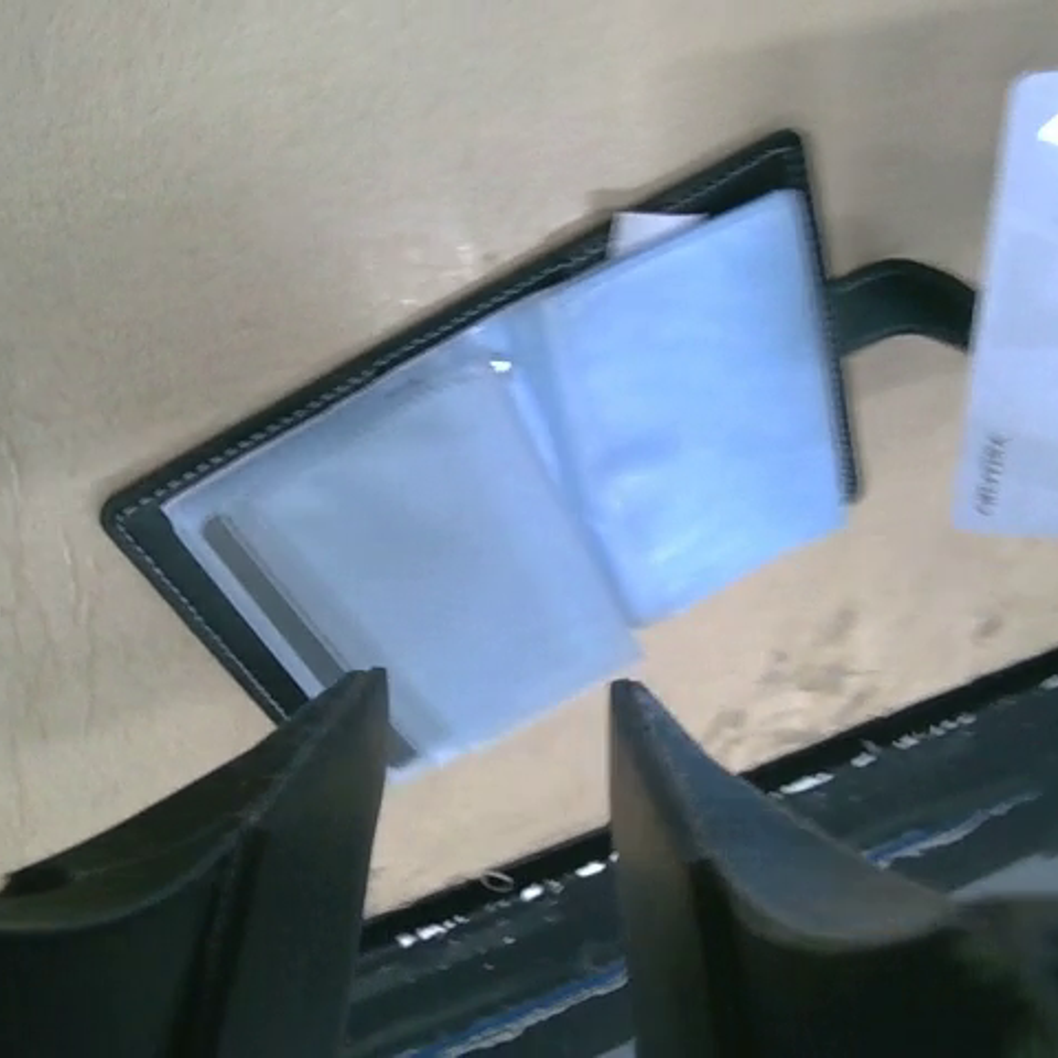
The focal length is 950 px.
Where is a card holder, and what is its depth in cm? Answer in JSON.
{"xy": [424, 530], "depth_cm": 19.9}
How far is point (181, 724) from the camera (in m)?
0.212
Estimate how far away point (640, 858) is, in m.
0.098
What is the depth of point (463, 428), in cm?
19.1
